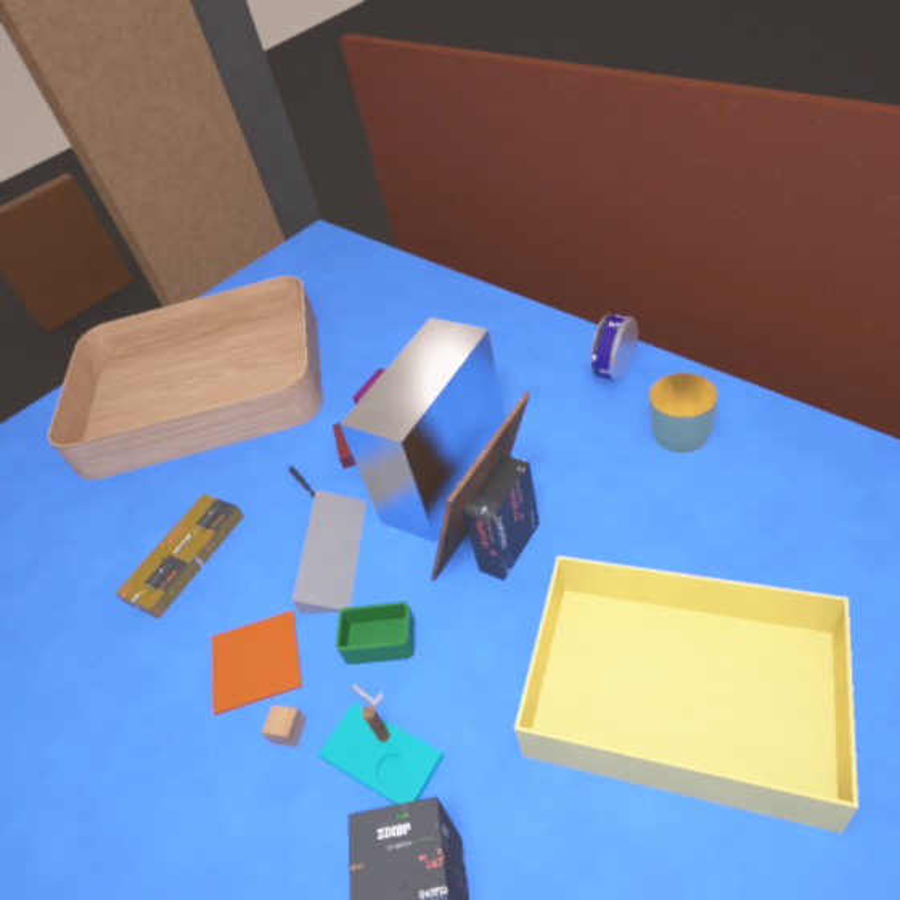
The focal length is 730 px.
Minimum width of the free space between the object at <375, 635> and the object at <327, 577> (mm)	16 millimeters
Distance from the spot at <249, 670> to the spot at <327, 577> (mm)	127 millimeters
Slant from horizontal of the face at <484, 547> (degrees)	90 deg
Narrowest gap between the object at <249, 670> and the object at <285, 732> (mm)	24 millimeters
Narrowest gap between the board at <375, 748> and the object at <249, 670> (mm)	63 millimeters
